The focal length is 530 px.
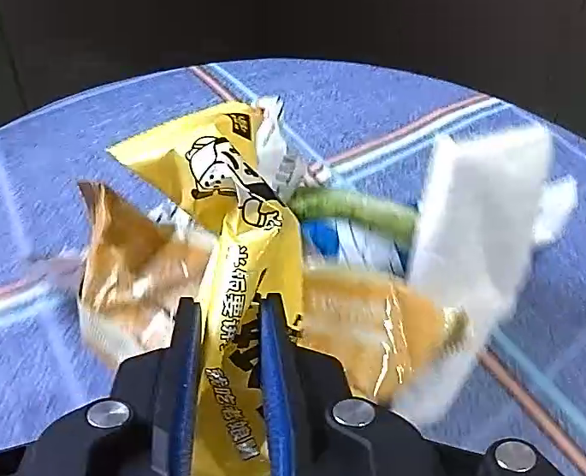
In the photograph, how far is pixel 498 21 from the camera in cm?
90.5

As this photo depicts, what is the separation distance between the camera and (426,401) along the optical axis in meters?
0.184

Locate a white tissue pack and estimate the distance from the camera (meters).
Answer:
(479, 238), 0.150 meters

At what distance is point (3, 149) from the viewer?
12.29 inches

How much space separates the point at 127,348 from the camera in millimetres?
156

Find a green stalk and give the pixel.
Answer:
(349, 205)

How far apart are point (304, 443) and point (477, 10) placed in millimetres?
1020

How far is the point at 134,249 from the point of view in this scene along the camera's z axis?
16.8 cm

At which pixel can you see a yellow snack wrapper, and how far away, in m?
(243,264), 0.118 m

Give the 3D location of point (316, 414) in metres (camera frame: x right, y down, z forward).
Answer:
(0.004, 0.030, 0.086)

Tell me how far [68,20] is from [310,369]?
0.612 m

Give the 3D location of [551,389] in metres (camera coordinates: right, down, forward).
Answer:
(0.118, 0.069, 0.210)

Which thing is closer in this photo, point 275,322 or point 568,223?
point 275,322

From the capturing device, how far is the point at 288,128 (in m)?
0.329

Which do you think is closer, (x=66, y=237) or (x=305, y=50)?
(x=66, y=237)

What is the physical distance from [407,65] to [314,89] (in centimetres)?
77.3

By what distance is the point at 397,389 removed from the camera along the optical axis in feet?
0.496

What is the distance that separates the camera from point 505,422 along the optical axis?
0.659 feet

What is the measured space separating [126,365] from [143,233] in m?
0.083

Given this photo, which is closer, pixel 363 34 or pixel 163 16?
pixel 163 16
